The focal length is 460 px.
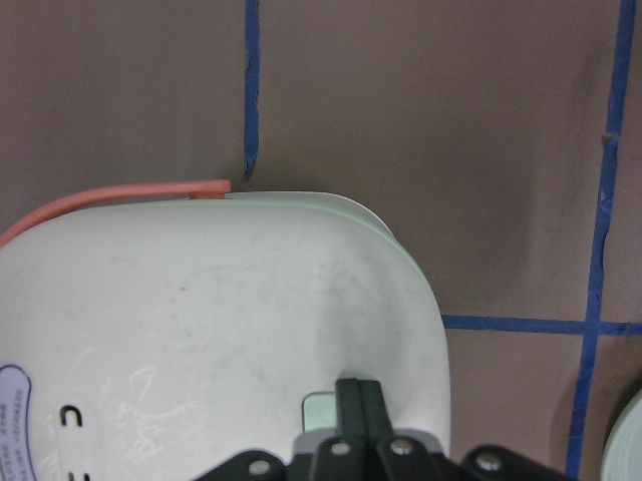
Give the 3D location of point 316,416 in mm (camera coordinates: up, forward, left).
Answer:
(-59, 154, 4)

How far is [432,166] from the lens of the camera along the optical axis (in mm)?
320

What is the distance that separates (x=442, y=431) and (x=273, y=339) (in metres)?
0.068

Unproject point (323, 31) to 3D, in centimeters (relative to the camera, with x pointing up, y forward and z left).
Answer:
(13.9, 31.1, 0.2)

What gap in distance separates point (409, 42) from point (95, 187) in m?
0.245

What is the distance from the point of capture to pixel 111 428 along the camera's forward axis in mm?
159

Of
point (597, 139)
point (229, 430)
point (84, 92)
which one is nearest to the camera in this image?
point (229, 430)

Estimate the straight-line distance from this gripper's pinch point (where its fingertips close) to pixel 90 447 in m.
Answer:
0.094

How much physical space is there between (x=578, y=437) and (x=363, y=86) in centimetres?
30.0

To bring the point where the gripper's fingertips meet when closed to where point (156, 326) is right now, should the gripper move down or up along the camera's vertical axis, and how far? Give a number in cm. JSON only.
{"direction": "up", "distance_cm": 3.1}

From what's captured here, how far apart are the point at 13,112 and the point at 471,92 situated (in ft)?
1.070

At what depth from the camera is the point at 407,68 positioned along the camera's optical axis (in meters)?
0.311

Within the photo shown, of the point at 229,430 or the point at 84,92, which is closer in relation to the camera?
the point at 229,430

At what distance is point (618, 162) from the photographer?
0.310 m

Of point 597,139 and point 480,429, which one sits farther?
point 480,429

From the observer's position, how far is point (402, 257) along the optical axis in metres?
0.163

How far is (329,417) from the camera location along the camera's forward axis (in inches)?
6.05

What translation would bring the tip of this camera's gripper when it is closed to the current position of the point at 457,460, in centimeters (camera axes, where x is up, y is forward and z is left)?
(-11.0, 19.3, -8.9)

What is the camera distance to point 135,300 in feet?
0.502

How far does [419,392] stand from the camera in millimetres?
155

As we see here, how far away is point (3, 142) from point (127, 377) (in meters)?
0.277

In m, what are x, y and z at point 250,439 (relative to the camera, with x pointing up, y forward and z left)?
(-0.068, 0.156, 0.026)

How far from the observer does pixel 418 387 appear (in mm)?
155

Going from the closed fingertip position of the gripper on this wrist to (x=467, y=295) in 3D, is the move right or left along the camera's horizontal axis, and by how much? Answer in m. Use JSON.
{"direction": "right", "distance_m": 0.090}

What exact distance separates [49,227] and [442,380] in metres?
0.148

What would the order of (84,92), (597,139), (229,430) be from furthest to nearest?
(84,92) → (597,139) → (229,430)

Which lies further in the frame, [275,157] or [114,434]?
[275,157]
